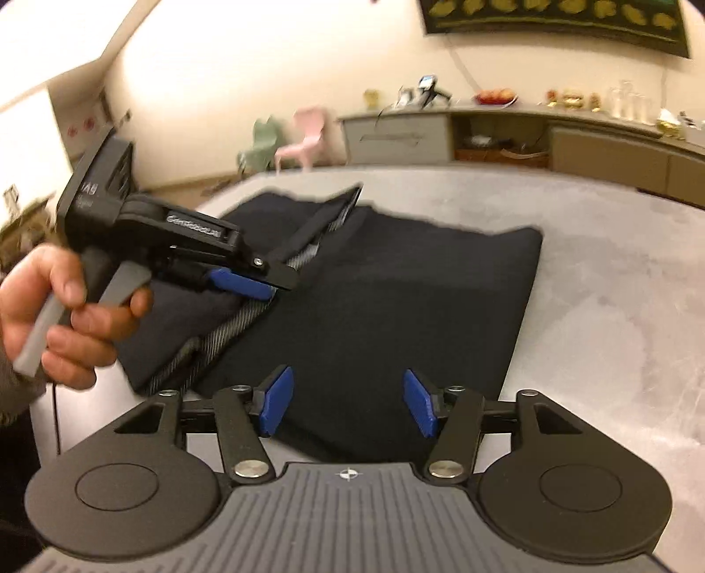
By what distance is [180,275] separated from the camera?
20.8 cm

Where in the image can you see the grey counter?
[617, 273]

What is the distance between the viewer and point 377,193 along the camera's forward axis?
0.50 meters

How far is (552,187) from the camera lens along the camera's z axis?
1.343 ft

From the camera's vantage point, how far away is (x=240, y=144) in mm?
2471

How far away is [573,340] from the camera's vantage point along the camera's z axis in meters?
0.20

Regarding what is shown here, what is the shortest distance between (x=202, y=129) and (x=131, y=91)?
1.38 meters

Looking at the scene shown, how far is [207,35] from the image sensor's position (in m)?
1.83

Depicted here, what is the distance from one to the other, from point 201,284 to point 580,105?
66.97 inches

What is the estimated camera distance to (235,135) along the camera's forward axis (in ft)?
7.94

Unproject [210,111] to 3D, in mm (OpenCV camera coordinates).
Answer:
(-1148, -1610, 2362)

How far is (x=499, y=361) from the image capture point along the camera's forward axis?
192mm

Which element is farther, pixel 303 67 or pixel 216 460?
pixel 303 67

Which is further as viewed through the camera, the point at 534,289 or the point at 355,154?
the point at 355,154

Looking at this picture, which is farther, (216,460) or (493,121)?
(493,121)

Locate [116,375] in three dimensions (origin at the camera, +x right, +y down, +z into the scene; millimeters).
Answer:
(-236, 79, 279)

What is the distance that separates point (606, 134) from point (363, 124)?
114.3cm

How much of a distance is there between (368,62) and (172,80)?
6.622 ft

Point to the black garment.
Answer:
[375, 282]
